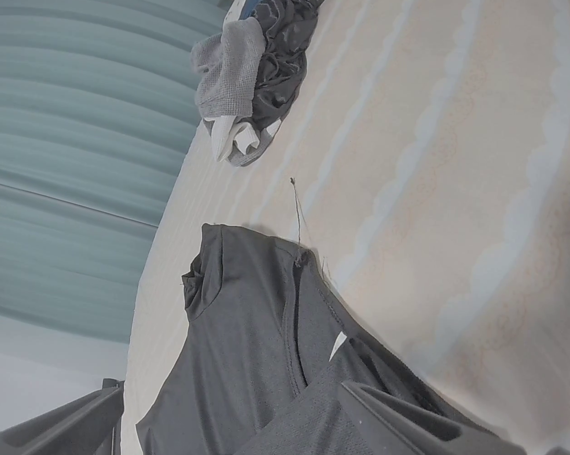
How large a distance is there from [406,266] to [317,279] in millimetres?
67

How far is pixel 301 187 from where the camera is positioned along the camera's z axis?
0.241 meters

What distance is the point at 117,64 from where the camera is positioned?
1027mm

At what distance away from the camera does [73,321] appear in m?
1.597

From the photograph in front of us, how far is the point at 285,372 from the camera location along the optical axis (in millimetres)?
165

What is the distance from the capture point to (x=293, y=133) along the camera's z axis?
0.939 ft

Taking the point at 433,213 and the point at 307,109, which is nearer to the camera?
the point at 433,213

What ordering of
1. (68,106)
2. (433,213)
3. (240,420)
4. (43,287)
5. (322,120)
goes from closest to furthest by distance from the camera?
(433,213)
(240,420)
(322,120)
(68,106)
(43,287)

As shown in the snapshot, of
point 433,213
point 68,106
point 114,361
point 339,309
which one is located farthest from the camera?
point 114,361

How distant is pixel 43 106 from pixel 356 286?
5.930 ft

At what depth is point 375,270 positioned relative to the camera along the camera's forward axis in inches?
5.79

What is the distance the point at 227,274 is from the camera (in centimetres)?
28.5

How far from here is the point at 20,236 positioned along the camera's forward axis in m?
1.083

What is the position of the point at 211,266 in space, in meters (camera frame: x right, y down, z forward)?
(-0.108, 0.057, 0.337)

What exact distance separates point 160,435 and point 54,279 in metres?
2.014

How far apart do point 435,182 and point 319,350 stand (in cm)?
12.9

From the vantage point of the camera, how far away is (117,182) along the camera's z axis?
4.350 ft

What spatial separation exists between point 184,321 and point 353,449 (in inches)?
14.66

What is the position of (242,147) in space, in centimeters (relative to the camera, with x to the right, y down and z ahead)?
(-5.7, -11.7, 33.6)

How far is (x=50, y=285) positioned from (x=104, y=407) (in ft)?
7.785

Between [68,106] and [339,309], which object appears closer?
[339,309]

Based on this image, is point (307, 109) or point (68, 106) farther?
point (68, 106)

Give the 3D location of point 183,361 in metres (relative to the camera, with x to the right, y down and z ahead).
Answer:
(-0.158, 0.216, 0.318)
